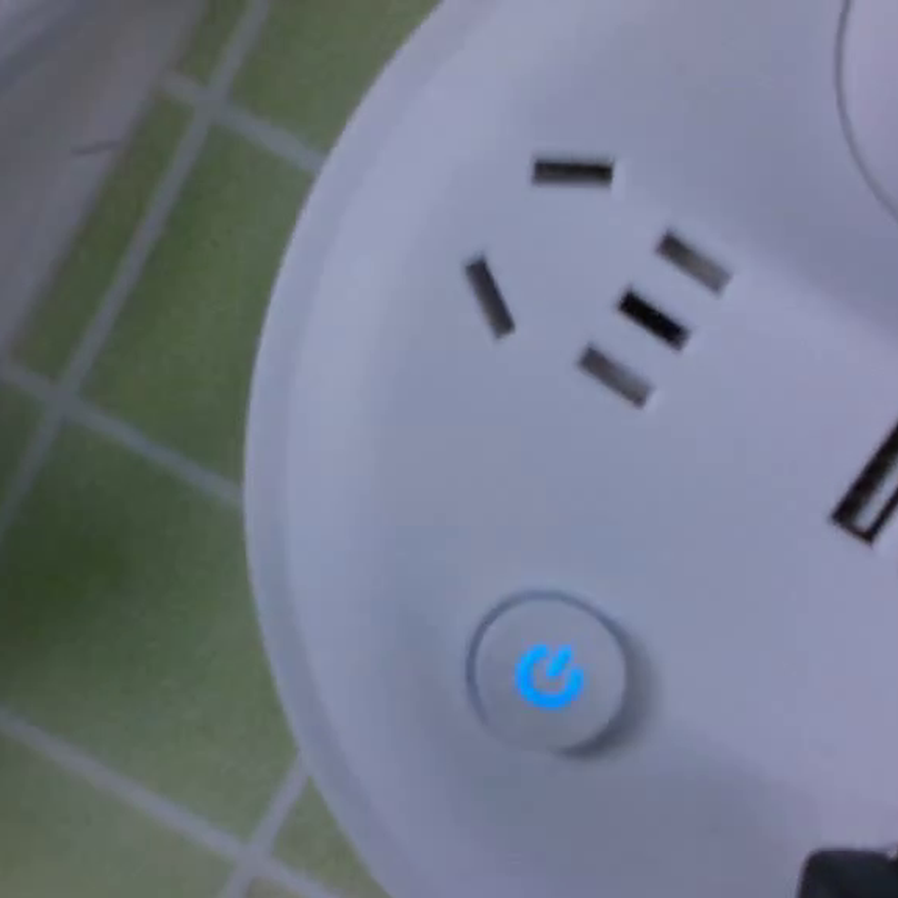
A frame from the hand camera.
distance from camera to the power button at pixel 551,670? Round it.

I'd say 15 cm.

